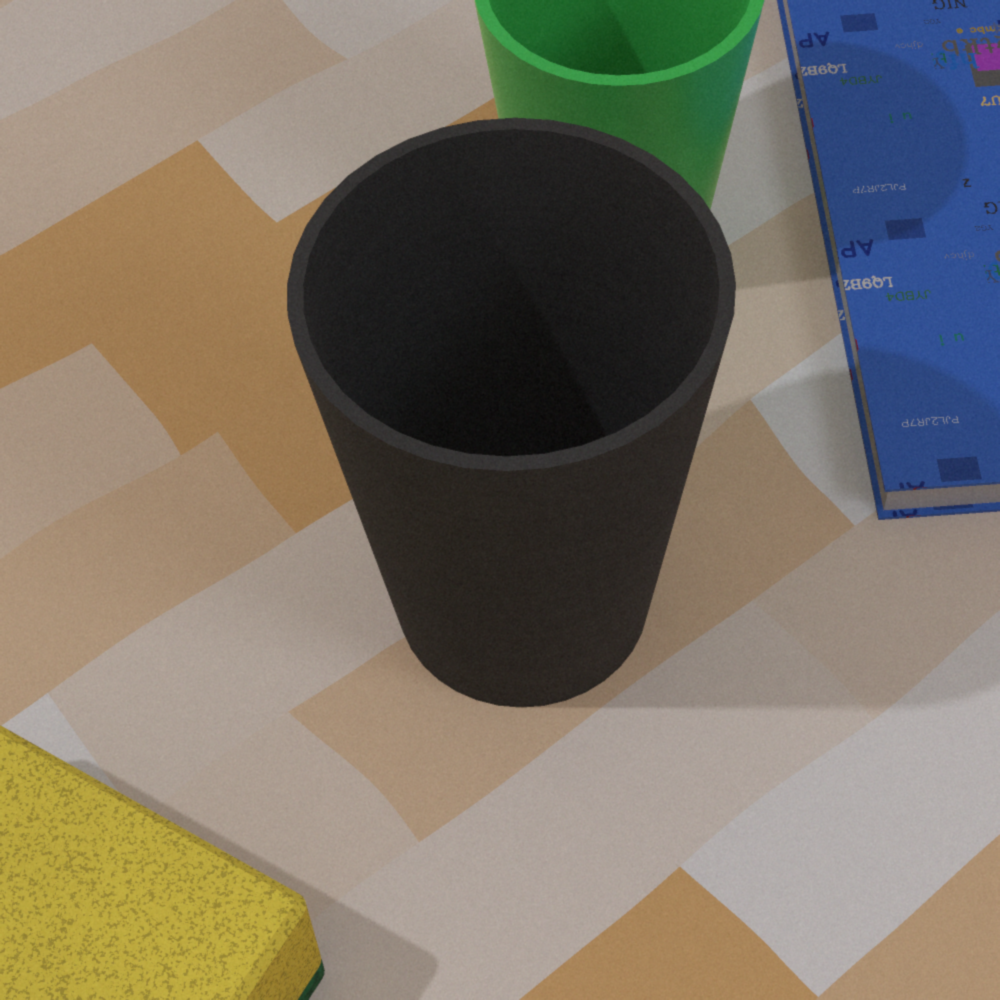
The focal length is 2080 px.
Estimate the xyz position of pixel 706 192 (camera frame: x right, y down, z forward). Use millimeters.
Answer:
(49, -73, 496)

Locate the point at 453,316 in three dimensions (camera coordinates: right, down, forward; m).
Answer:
(-0.010, -0.039, 0.438)

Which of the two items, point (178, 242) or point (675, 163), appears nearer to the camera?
point (675, 163)

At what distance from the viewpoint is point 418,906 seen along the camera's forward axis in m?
0.436

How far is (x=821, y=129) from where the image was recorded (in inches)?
20.99

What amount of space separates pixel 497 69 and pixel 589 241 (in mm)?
64

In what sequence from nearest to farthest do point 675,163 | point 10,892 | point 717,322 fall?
point 717,322
point 10,892
point 675,163

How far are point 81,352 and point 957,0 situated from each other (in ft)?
0.819

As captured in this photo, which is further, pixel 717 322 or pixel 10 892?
pixel 10 892

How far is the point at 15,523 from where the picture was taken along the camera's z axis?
1.609ft

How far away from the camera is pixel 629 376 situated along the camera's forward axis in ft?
1.443

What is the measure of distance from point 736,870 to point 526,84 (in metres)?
0.175

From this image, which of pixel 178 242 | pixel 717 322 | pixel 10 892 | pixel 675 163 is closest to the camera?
pixel 717 322

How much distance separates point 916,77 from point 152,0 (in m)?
0.213

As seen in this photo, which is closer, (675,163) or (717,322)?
(717,322)

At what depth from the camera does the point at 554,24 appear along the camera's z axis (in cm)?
50.0

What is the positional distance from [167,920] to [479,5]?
207 millimetres

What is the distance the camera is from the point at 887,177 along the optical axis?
52.4 cm

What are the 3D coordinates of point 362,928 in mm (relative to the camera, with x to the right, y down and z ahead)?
(-29, 89, 433)

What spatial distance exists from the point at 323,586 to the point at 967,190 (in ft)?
0.623

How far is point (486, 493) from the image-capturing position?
0.367 m

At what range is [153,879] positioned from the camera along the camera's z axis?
399mm

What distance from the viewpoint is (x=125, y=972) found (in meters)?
0.389
